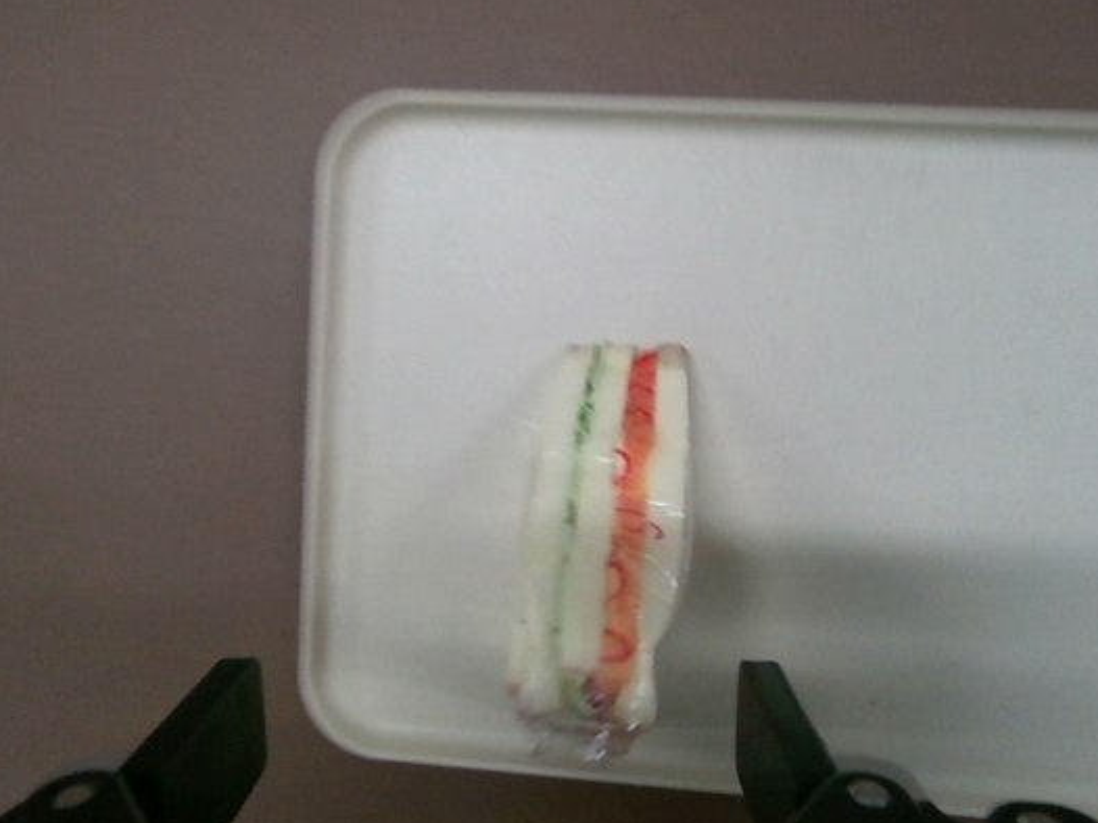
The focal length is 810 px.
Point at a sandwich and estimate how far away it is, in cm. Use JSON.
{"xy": [604, 550], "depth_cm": 24.8}
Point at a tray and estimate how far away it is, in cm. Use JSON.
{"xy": [936, 318], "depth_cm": 30.6}
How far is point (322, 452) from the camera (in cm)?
32.9
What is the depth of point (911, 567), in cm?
31.2
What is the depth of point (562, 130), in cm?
31.4
